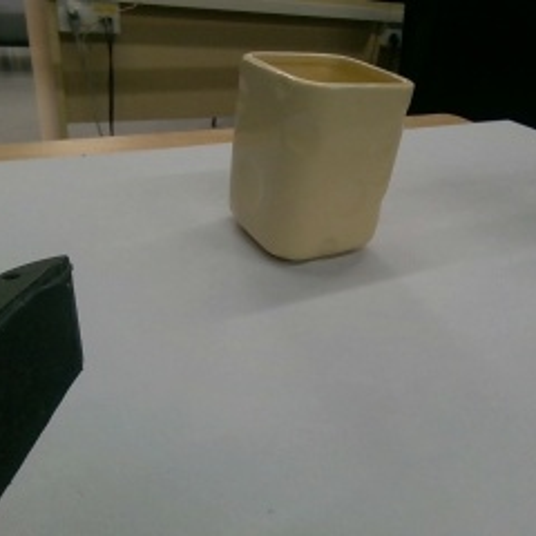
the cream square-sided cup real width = 10.0 centimeters
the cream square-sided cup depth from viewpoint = 24.8 centimeters
